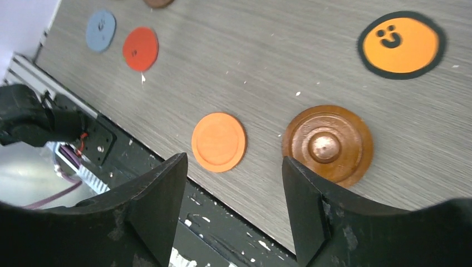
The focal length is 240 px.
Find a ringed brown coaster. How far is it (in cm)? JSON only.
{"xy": [327, 140], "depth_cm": 30.3}
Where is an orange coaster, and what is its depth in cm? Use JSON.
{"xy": [219, 136], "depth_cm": 36.2}
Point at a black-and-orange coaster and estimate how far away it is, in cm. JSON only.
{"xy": [402, 40], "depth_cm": 28.5}
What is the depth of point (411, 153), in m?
0.276
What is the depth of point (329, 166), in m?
0.300
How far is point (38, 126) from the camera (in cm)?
37.2
